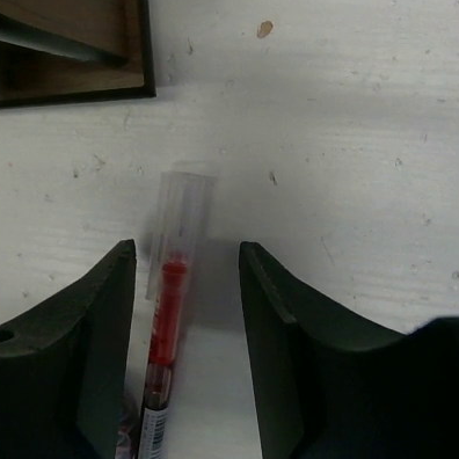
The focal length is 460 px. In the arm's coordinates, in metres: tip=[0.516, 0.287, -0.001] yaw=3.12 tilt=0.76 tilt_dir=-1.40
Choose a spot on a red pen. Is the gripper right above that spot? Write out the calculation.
Red pen: at (182, 201)
Going straight down, the gripper lands at: (190, 250)
Offset right in the image: about -0.002 m
Offset up in the image: about 0.017 m
Image right, in the arm's axes = (cos(yaw), sin(yaw)) = (cos(3.12), sin(3.12)) = (-1.000, 0.022)
Image up, in the arm's axes = (-sin(yaw), cos(yaw)) = (-0.022, -1.000)
Move = offset right * image right + offset up * image up = -0.002 * (-1.000, 0.022) + 0.017 * (-0.022, -1.000) = (0.002, -0.017) m
New position = tip + move = (0.516, 0.287) + (0.002, -0.017) = (0.518, 0.270) m
Length of the move = sqrt(0.002^2 + (-0.017)^2) = 0.017 m
Lined up (within 0.02 m)? 0.017 < 0.02, so yes
